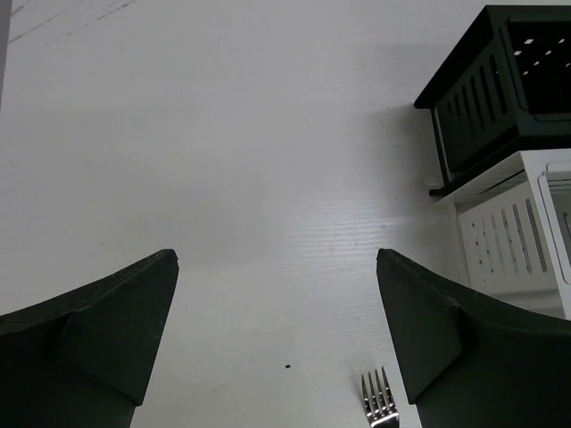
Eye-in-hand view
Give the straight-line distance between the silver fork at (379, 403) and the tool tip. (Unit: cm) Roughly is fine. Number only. 22
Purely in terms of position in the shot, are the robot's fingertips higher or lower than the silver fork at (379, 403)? higher
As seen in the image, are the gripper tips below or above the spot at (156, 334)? above
